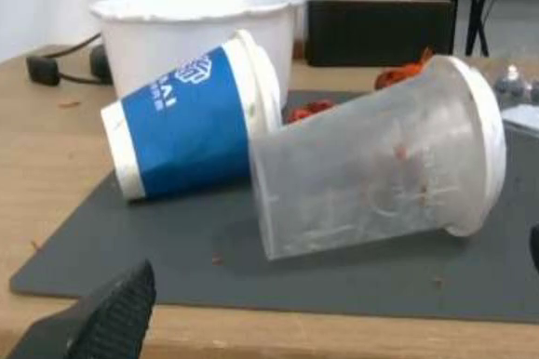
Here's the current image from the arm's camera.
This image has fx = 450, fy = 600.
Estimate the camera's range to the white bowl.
approx. 0.408 m
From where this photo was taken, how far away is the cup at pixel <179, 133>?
approx. 0.329 m
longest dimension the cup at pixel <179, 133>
approx. 0.128 m
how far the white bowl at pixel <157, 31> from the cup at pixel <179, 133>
approx. 0.120 m
